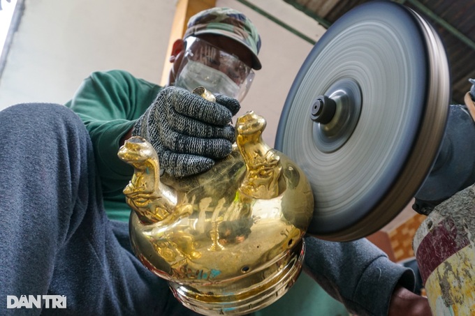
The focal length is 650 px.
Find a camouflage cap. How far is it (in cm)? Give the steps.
Pixel: (227, 28)
Endpoints: (193, 15), (260, 42)
Size in the image = sqrt((260 - 193)**2 + (42 - 15)**2) = 72 px
Actual size ~ 16.8 cm
Depth = focal length * actual size / size in the image = 650 * 16.8 / 72 = 151.7 cm
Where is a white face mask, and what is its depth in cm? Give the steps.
Pixel: (207, 79)
Endpoints: (179, 72), (243, 95)
Size in the image = sqrt((243 - 179)**2 + (95 - 72)**2) = 68 px
Actual size ~ 14.9 cm
Depth = focal length * actual size / size in the image = 650 * 14.9 / 68 = 142.4 cm
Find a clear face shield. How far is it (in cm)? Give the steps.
Pixel: (213, 70)
Endpoints: (183, 58), (250, 85)
Size in the image = sqrt((250 - 183)**2 + (85 - 58)**2) = 72 px
Actual size ~ 16.3 cm
Depth = focal length * actual size / size in the image = 650 * 16.3 / 72 = 147.2 cm
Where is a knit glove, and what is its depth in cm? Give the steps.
Pixel: (188, 130)
Endpoints: (132, 132), (232, 130)
Size in the image = sqrt((232 - 132)**2 + (132 - 130)**2) = 100 px
Actual size ~ 13.6 cm
Depth = focal length * actual size / size in the image = 650 * 13.6 / 100 = 88.4 cm
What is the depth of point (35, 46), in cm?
191.3
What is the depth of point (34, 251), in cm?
87.1
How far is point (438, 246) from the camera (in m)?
0.837
